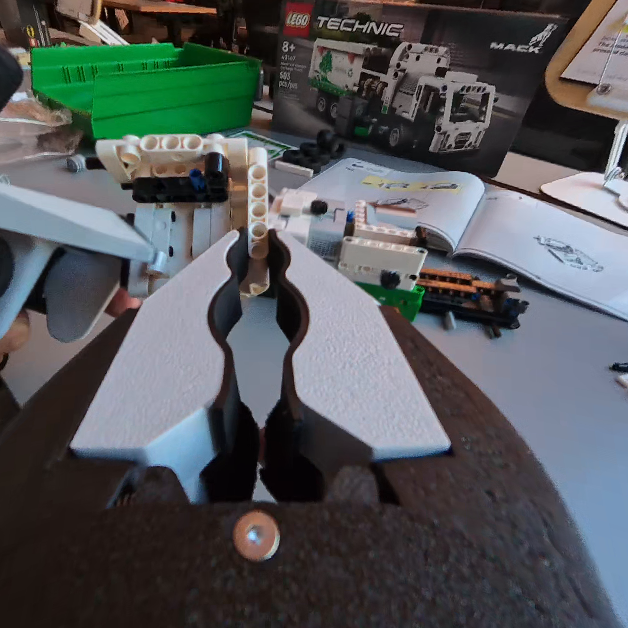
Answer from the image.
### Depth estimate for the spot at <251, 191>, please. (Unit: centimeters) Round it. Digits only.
14

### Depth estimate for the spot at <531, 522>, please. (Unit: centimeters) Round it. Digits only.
6

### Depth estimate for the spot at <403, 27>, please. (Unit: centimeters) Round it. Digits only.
48

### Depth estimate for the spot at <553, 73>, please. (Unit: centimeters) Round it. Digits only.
47

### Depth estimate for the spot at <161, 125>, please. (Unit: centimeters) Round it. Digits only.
49

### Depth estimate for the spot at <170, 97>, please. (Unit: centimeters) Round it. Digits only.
48

